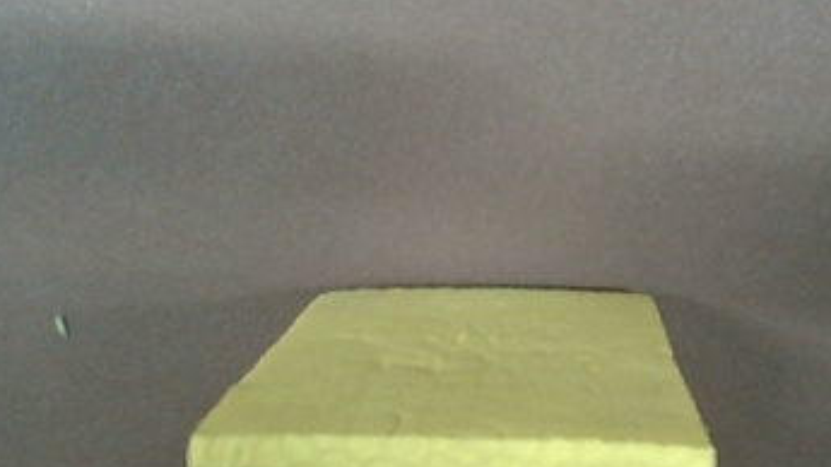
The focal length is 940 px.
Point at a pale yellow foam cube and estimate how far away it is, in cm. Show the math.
Position in the image: (434, 446)
Opposite edges: (188, 451), (711, 447)
Span in pixels = sqrt((711 - 188)^2 + (451 - 447)^2) = 523 px
Real span: about 5.9 cm
Depth = focal length * real span / span in pixels = 940 * 5.9 / 523 = 10.6 cm
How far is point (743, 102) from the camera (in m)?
0.163
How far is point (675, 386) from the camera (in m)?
0.124
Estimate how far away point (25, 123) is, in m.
0.162
